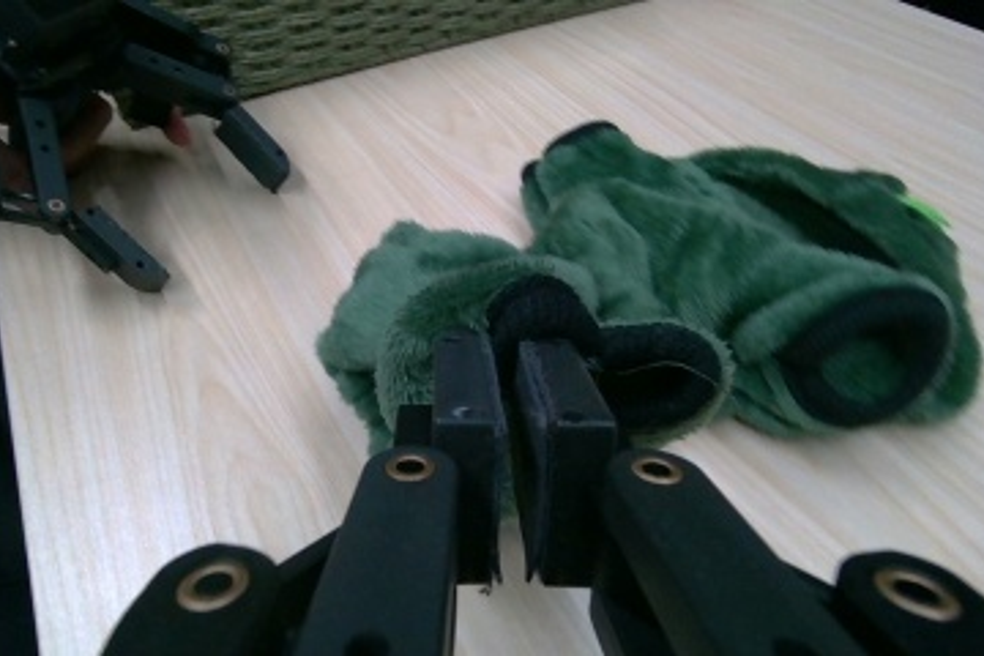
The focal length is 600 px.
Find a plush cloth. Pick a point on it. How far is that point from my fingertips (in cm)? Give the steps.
Where the fingertips would meet: pixel (486, 362), depth ≈ 11.2 cm
Plush cloth: pixel (788, 252), depth ≈ 18.9 cm
Forward = object depth - fingertip depth = 18.9 - 11.2 = 7.7 cm
Right of the fingertips ≈ 10.3 cm
Down from the fingertips ≈ -3.0 cm
Distance = √(forward² + right² + down²) = √(7.7² + 10.3² + (-3.0)²) = 13.2 cm
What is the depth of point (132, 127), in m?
0.325
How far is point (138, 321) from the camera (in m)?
0.253
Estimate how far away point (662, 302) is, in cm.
19.5
